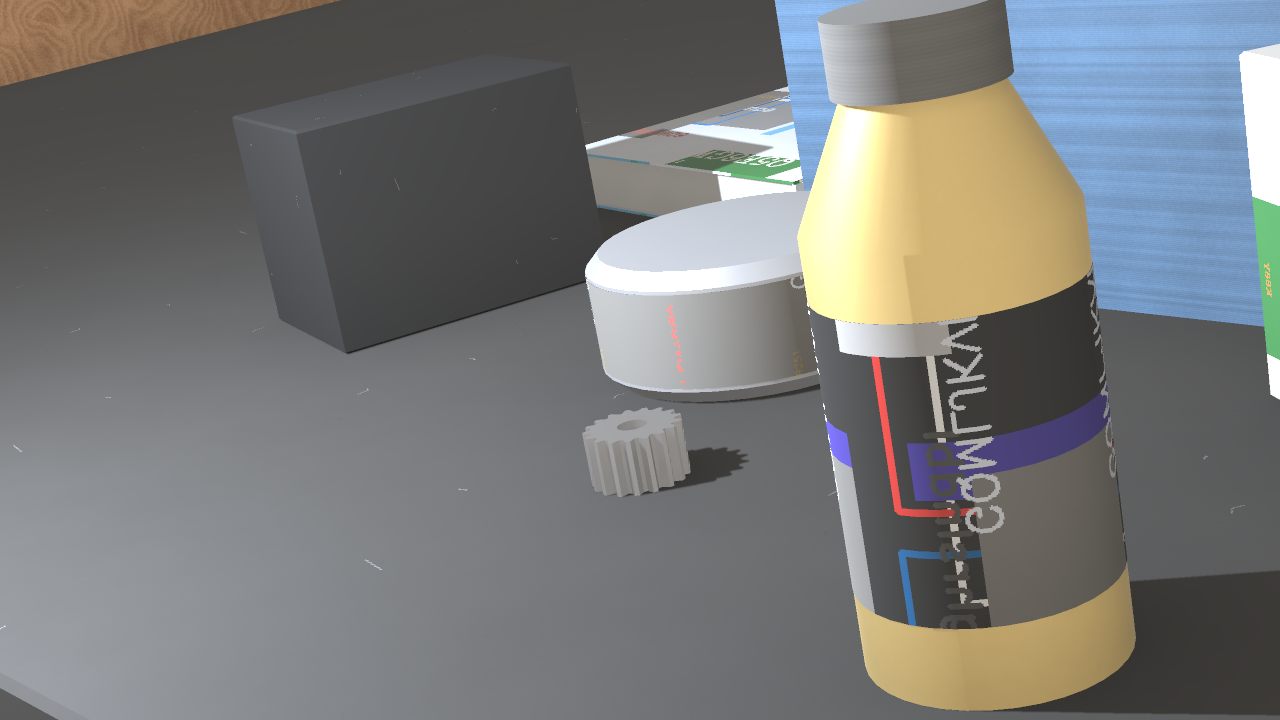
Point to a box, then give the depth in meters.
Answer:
(421, 197), 0.631 meters

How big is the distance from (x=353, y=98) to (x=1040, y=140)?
36.9cm

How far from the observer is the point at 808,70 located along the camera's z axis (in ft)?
1.945

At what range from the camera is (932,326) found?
0.318m

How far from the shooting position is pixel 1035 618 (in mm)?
332

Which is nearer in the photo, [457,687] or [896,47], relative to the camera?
[896,47]

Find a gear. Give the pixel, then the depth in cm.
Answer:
(636, 451), 46.3 cm

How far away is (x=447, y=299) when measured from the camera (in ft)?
2.103

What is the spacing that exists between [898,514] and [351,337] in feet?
1.067

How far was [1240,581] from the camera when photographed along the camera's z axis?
0.367 m

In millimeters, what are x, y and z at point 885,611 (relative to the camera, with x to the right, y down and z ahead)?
(41, 42, 342)

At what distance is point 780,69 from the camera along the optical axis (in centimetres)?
100.5

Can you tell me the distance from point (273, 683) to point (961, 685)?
0.460 ft

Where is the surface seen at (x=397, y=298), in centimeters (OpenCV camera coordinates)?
(-7.5, -1.9, 63.3)

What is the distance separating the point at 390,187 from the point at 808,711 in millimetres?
317

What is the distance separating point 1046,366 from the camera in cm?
32.2

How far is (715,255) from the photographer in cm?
52.1

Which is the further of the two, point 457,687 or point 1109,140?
point 1109,140

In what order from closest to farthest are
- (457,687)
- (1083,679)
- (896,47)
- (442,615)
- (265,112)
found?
1. (896,47)
2. (1083,679)
3. (457,687)
4. (442,615)
5. (265,112)
